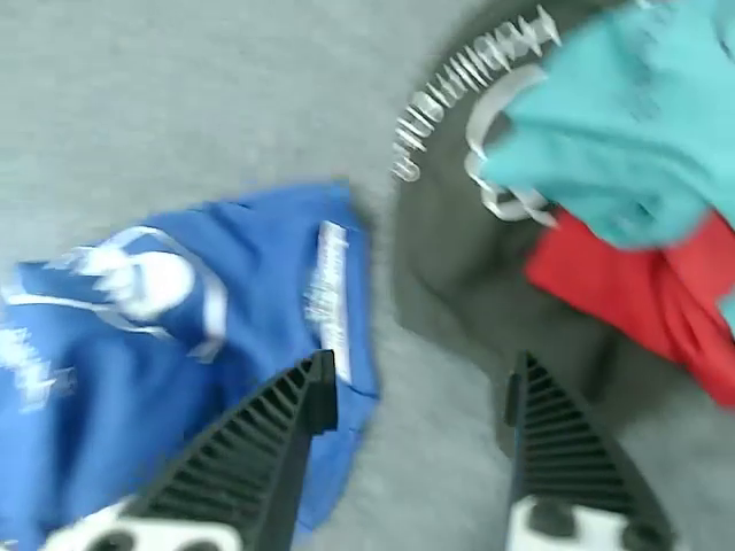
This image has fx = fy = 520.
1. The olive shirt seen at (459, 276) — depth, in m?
~0.304 m
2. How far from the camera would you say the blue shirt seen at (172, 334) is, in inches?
~11.0 in
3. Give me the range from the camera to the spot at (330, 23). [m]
~0.374 m
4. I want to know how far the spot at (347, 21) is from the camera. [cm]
~37.3 cm
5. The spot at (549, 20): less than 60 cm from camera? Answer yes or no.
yes
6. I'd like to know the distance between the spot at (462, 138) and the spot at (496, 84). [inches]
~1.7 in
